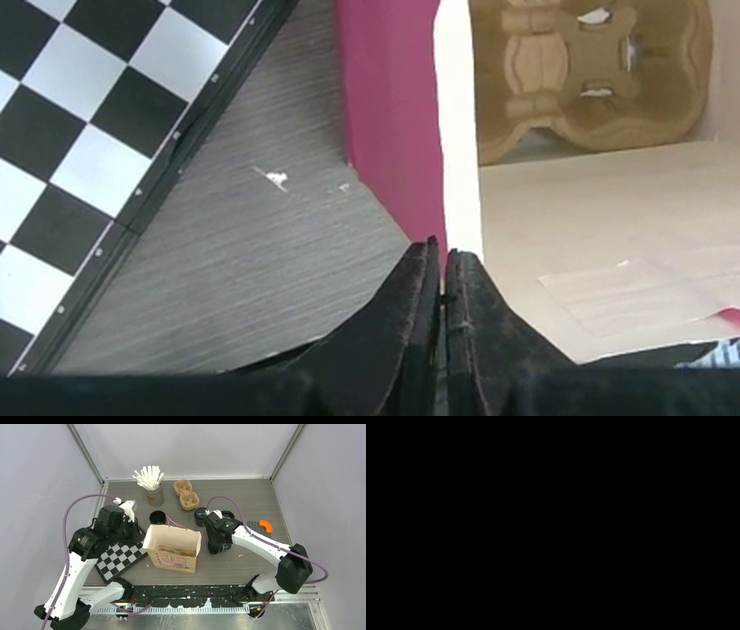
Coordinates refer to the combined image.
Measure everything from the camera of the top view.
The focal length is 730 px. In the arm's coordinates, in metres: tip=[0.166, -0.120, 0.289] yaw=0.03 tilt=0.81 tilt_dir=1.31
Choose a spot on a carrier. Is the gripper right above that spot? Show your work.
Carrier: at (588, 57)
Going straight down, the gripper lands at: (309, 152)
Error right in the image ≈ 0.157 m
Error up in the image ≈ 0.053 m
Image right, in the arm's axes = (cos(yaw), sin(yaw)) = (cos(0.03), sin(0.03)) = (1.000, 0.030)
Image up, in the arm's axes = (-sin(yaw), cos(yaw)) = (-0.030, 1.000)
Move = error right · image right + error up · image up = 0.157 · (1.000, 0.030) + 0.053 · (-0.030, 1.000) = (0.155, 0.058) m
Target = tip + move = (0.166, -0.120) + (0.155, 0.058) = (0.321, -0.062) m
Length of the move = √(0.155² + 0.058²) = 0.165 m
Lined up (within 0.02 m)? 0.165 ≥ 0.02, so no
